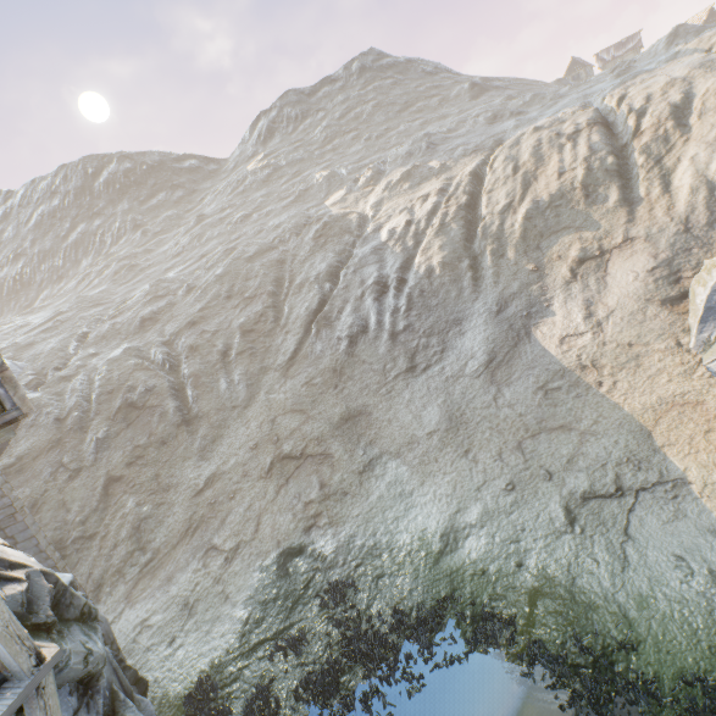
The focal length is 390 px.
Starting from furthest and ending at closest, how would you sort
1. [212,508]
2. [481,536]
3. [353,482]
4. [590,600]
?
[212,508], [353,482], [481,536], [590,600]

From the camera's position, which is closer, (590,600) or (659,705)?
(659,705)

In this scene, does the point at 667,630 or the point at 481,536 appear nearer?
the point at 667,630

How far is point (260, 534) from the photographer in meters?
16.1

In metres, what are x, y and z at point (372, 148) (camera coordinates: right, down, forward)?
(2.37, -34.46, 64.04)

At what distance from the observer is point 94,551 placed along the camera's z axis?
18.6 meters

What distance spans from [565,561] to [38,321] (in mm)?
60859

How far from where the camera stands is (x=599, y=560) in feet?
34.2

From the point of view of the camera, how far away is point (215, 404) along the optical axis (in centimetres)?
2486

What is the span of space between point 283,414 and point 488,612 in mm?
14374

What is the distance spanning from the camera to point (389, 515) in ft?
48.4

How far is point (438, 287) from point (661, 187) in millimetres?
12383

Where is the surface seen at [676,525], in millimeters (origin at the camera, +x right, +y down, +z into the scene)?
(8284, 4348, 10294)

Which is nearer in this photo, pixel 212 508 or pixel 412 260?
pixel 212 508

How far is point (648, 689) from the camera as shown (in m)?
7.80

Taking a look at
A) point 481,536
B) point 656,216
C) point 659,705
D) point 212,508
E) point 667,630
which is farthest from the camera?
point 656,216

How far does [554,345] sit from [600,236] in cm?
781

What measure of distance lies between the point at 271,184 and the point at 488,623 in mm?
70687

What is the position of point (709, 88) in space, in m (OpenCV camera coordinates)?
(20.07, -15.42, 22.58)

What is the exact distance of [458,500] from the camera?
14.1 m

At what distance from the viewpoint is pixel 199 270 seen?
44222 millimetres

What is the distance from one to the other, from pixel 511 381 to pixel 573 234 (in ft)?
35.0

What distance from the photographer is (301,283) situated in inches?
1283
